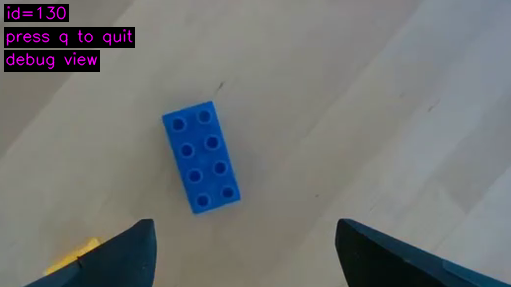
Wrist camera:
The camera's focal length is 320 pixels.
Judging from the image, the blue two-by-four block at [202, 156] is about 6.3 centimetres long.
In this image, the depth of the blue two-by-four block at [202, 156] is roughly 19.5 centimetres.
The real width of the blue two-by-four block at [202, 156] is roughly 3.2 centimetres.
